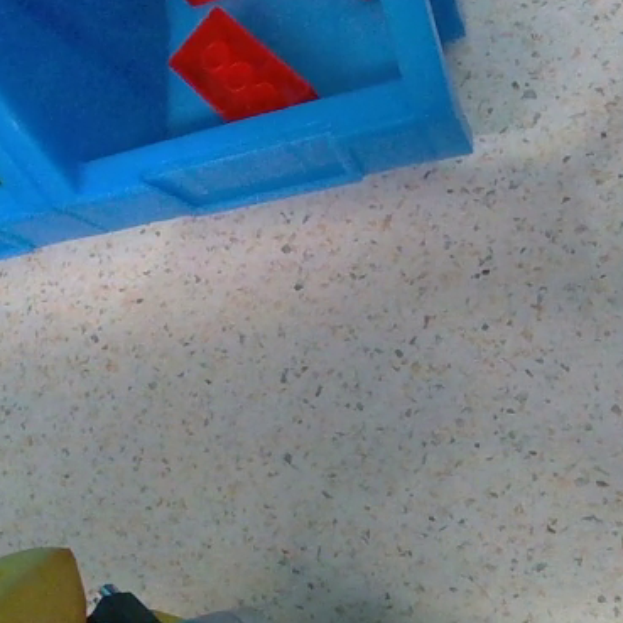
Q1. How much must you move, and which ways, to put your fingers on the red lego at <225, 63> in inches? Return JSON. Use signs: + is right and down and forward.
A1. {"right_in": -2.2, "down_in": -2.1, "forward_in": 8.6}

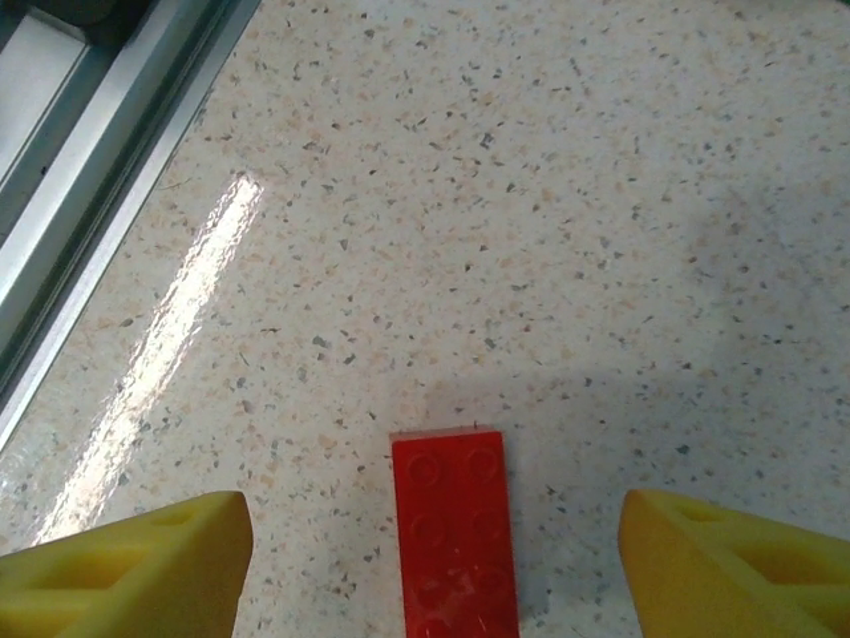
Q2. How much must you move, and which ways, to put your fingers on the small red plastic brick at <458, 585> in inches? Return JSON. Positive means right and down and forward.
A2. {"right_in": 0.3, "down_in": 2.2, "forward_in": 1.1}

